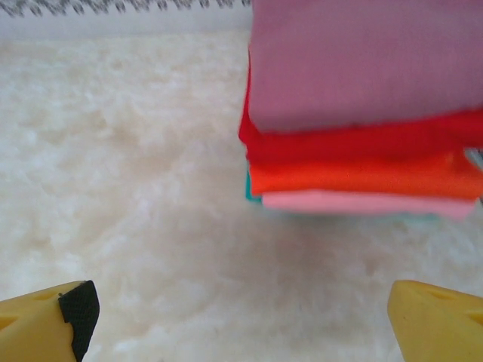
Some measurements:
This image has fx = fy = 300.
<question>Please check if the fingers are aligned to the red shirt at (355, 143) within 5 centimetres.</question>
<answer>No.</answer>
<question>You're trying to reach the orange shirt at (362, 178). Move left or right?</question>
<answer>Right.</answer>
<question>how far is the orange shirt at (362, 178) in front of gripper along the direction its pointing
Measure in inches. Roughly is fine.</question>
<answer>5 inches.</answer>
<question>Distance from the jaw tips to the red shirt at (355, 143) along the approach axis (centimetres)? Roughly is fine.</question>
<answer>12 centimetres.</answer>
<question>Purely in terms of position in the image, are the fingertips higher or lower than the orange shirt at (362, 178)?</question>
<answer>Lower.</answer>
